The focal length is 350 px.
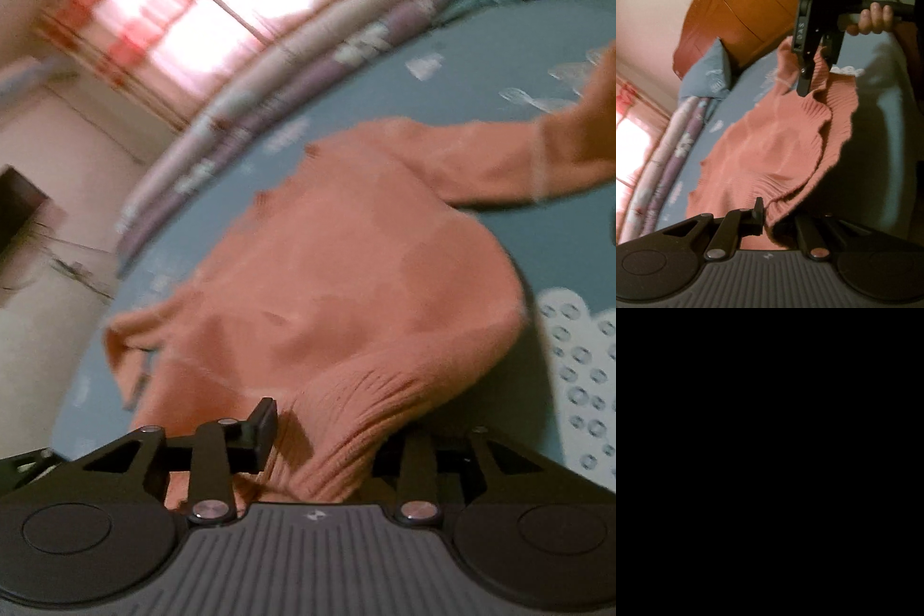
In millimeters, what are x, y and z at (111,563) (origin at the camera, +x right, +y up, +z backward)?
(-31, -39, -38)

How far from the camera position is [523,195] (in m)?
0.211

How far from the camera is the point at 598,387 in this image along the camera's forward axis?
132mm

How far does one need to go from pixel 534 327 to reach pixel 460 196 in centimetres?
12.8

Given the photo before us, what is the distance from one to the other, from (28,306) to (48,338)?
0.217m

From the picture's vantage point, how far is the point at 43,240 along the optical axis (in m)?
1.664

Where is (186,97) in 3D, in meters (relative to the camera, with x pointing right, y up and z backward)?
(-0.907, 1.587, -2.201)

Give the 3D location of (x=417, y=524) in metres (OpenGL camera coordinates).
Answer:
(0.019, -0.038, -0.052)

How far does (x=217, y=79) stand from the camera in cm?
209.1

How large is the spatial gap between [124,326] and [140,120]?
2.536 meters

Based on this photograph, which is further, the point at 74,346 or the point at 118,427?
the point at 74,346

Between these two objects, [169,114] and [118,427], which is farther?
[169,114]

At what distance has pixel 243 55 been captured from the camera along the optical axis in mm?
1934

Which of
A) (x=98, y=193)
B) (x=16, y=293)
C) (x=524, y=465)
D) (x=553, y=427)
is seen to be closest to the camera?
(x=524, y=465)

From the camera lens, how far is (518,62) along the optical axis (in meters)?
0.334

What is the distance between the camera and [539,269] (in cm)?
19.3

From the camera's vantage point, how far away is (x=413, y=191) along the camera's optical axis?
0.890 ft

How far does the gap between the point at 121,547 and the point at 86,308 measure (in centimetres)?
215.9

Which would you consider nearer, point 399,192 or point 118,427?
point 399,192

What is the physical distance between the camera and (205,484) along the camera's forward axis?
6.4cm

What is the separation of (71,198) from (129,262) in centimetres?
102.2

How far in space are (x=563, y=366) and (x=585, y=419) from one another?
3.3 centimetres

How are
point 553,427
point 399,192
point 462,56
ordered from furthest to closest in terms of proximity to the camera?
point 462,56 → point 399,192 → point 553,427
